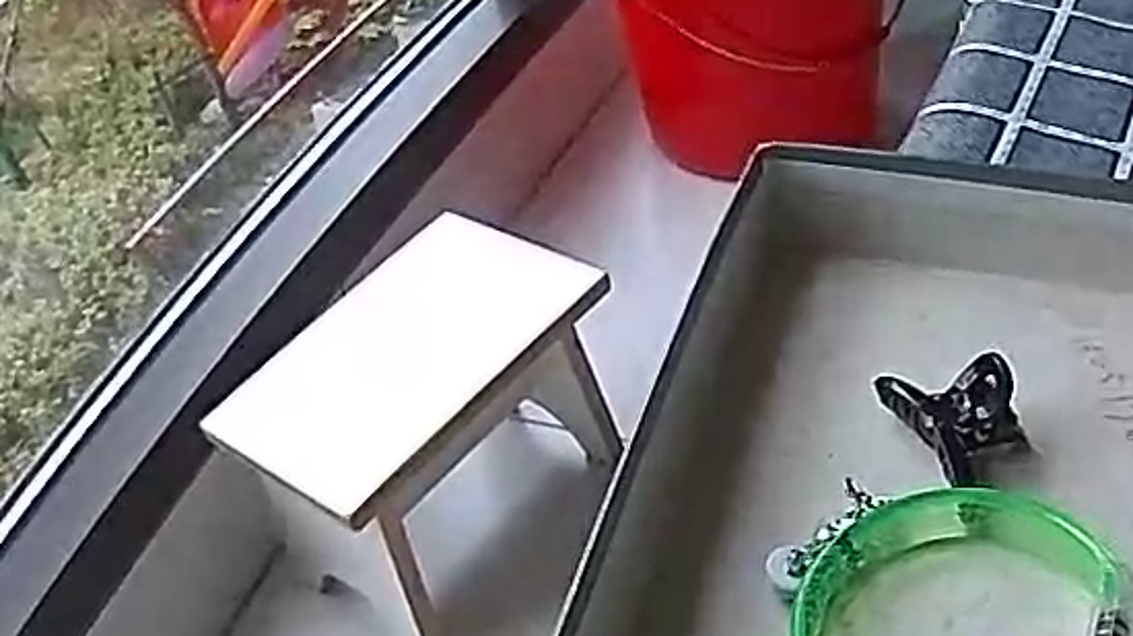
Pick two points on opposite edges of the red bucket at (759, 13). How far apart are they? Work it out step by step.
True span ≈ 27.0 cm
Opposite edges: (620, 20), (890, 13)
Span in the image = √((890 − 620)² + (20 − 13)²) = 270 px
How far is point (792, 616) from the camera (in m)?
0.270
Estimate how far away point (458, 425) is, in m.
0.877
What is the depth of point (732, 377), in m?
0.331
